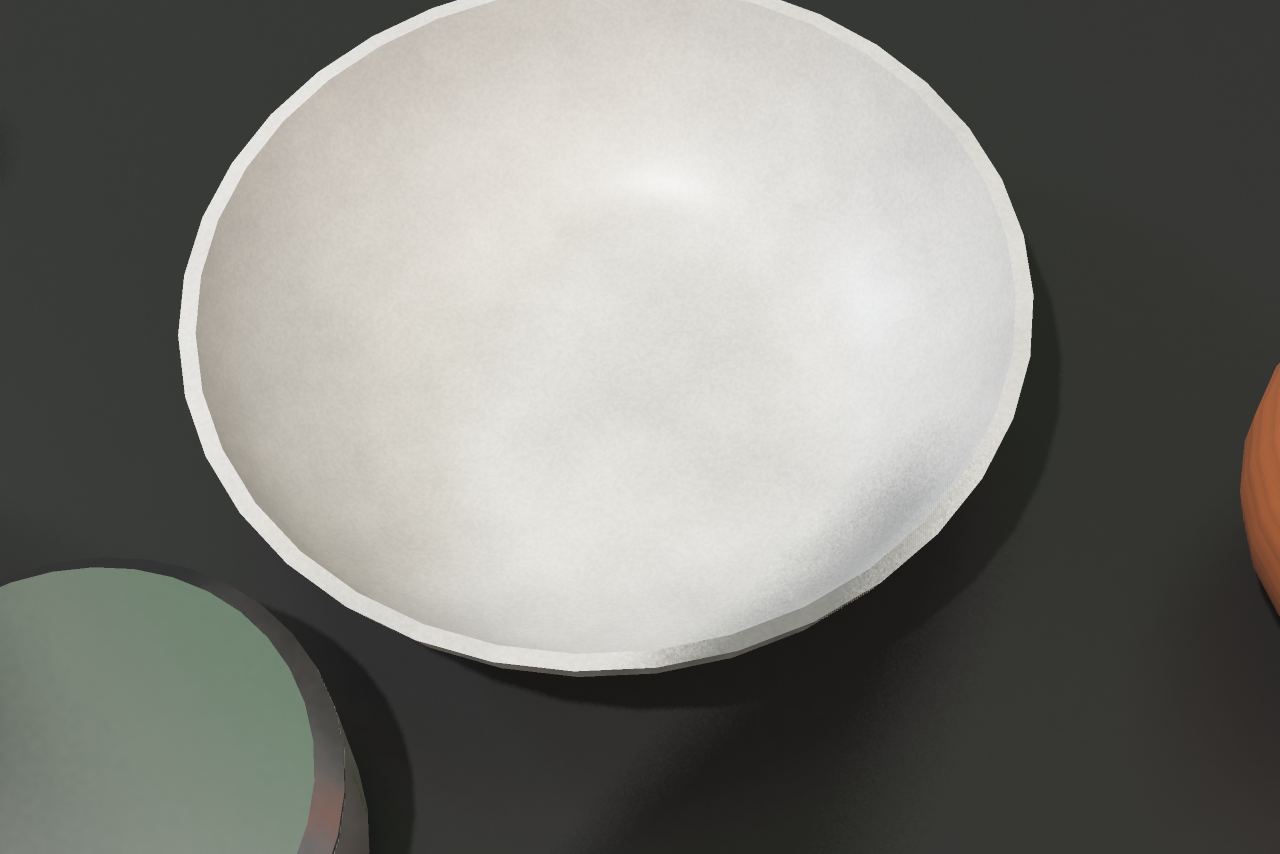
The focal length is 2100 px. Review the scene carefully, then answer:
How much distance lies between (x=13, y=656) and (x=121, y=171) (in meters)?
0.132

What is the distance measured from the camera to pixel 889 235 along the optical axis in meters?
0.395

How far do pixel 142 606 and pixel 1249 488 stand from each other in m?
0.180

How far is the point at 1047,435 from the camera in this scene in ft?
1.280

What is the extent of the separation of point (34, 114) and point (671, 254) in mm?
140

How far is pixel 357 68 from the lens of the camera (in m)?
0.395

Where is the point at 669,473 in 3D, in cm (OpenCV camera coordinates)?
(0.5, 0.8, 38.4)

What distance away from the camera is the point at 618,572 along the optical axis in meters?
0.373

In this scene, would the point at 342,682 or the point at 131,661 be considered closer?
the point at 131,661

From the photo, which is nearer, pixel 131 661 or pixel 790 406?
pixel 131 661

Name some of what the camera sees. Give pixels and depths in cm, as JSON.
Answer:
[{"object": "bowl", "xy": [605, 327], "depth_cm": 40.2}]

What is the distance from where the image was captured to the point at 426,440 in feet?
1.277

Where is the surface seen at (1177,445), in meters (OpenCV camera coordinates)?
(0.099, 0.003, 0.388)

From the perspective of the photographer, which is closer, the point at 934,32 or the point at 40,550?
the point at 40,550

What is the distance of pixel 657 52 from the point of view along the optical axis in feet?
1.344

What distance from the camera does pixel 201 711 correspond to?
0.328 metres

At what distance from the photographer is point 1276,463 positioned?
33.2cm

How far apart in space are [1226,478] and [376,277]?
6.41 inches
